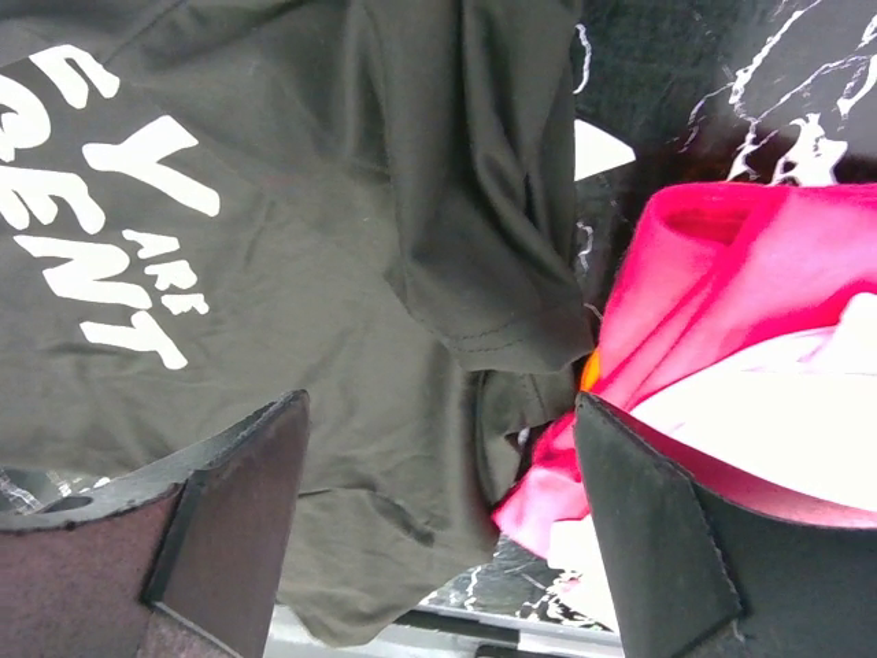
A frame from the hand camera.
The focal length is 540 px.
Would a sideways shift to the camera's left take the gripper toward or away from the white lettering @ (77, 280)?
toward
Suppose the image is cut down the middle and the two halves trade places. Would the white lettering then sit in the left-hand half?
no
